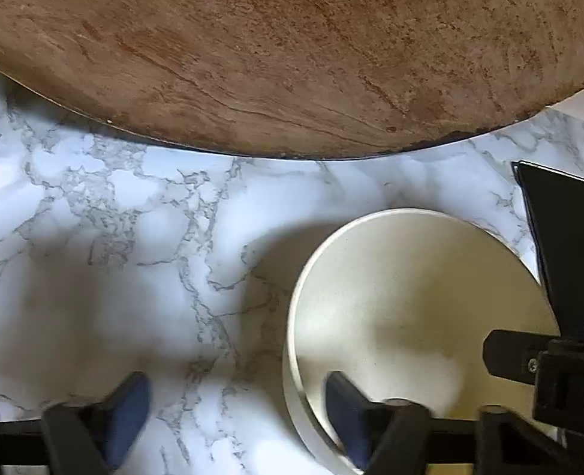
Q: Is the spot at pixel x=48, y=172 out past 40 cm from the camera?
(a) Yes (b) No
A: (b) No
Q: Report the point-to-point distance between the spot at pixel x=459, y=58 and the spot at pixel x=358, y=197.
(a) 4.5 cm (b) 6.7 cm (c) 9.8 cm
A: (c) 9.8 cm
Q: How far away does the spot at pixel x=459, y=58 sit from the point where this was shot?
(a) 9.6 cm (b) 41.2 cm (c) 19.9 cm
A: (c) 19.9 cm
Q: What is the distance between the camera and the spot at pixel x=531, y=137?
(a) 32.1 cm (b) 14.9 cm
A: (a) 32.1 cm
